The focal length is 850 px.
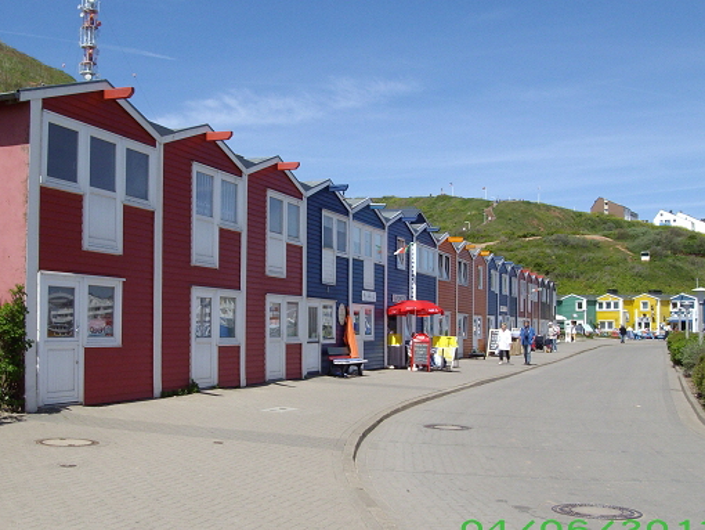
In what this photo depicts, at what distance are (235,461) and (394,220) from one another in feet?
74.0

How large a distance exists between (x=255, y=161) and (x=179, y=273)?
4.69 m

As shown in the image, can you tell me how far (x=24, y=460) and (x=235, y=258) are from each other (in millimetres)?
10681

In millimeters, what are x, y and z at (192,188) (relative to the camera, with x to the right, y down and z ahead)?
(-3415, -1626, 18107)

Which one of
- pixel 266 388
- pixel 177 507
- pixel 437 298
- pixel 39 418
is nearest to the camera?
pixel 177 507

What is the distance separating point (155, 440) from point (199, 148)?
857cm

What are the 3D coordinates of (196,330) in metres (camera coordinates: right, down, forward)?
(-3.31, 1.38, 18.08)

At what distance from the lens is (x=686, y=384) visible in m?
26.4

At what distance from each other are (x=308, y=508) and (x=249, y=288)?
42.0ft

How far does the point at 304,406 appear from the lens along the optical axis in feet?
54.7

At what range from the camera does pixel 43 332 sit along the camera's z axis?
1346 centimetres

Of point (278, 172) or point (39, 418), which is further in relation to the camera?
point (278, 172)

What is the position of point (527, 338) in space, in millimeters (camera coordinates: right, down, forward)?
(7463, 3127, 36360)

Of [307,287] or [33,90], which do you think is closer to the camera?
[33,90]

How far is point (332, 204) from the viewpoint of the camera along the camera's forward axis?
1025 inches

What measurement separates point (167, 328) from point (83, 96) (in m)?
4.91

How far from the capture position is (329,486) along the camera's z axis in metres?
9.01

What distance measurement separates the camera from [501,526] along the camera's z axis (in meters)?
7.58

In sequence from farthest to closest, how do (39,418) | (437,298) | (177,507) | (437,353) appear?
(437,298) > (437,353) > (39,418) > (177,507)

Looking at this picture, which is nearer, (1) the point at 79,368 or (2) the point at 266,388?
(1) the point at 79,368

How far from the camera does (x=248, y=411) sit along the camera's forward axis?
15292mm

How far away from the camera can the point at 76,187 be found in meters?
14.3

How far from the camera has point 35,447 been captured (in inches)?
403
